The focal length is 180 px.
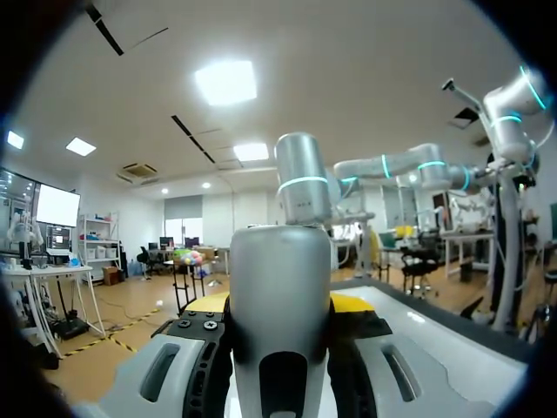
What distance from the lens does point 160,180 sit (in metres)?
3.92

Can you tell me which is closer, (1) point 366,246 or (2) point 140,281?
(1) point 366,246

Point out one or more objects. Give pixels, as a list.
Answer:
- probe (280, 295)

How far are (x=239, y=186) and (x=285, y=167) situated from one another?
193.22 inches

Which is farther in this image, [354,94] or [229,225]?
[229,225]

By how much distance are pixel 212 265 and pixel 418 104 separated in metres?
5.89

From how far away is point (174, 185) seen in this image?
14.117 feet

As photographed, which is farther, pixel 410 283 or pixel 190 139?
pixel 190 139

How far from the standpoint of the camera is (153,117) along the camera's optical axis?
1.76 metres

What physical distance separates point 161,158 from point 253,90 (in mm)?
2399

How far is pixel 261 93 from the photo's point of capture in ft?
6.00

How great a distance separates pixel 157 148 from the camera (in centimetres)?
255.1

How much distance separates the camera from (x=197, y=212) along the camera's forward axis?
16.490 feet

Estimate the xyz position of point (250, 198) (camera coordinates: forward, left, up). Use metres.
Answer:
(5.106, 0.915, 0.460)

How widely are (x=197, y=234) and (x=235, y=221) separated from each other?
124.2cm

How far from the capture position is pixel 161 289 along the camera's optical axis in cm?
292.7

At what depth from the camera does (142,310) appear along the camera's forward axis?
1.79 meters

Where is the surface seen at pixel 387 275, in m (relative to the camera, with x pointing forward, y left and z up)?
(2.356, -1.580, -0.908)
